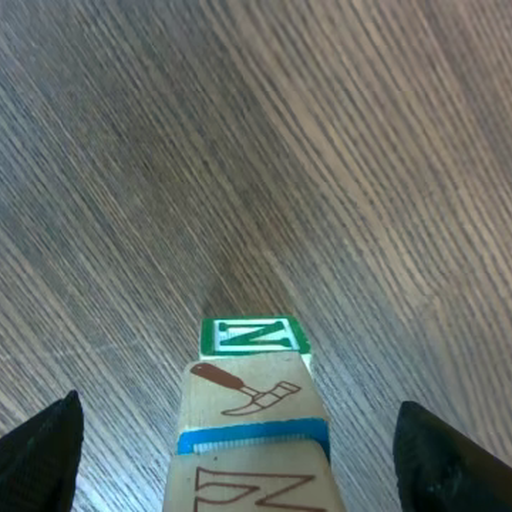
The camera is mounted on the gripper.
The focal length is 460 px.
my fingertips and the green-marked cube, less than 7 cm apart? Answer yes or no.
yes

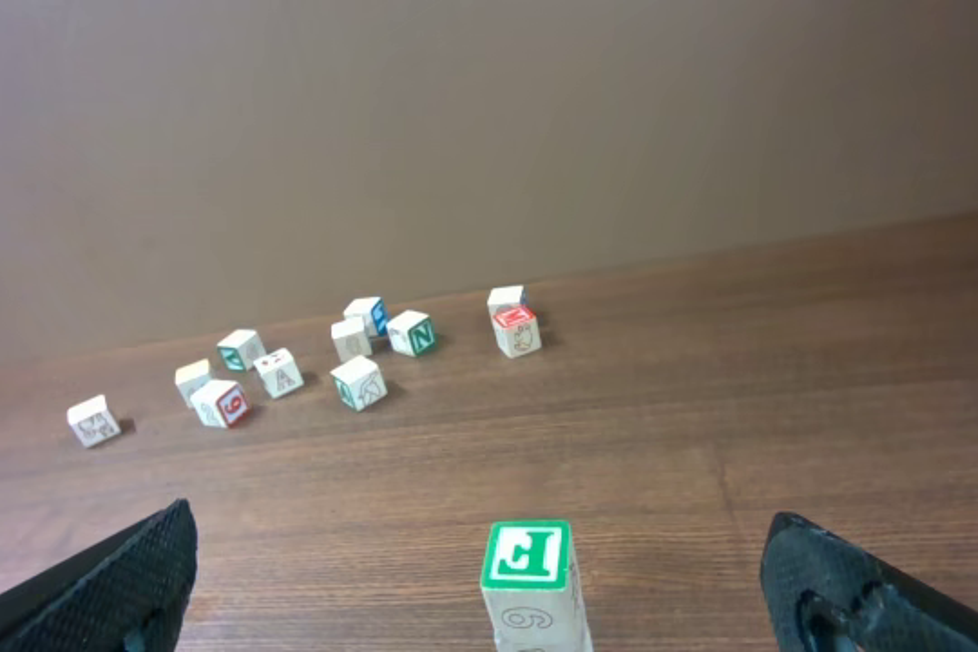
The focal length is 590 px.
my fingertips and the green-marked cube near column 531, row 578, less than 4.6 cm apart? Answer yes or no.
no

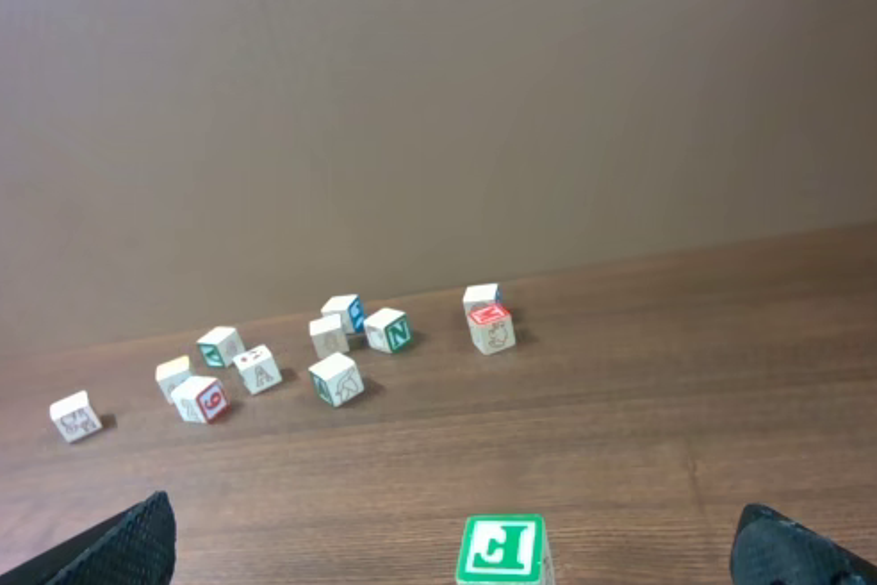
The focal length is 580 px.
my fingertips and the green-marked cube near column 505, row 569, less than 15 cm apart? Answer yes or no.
yes

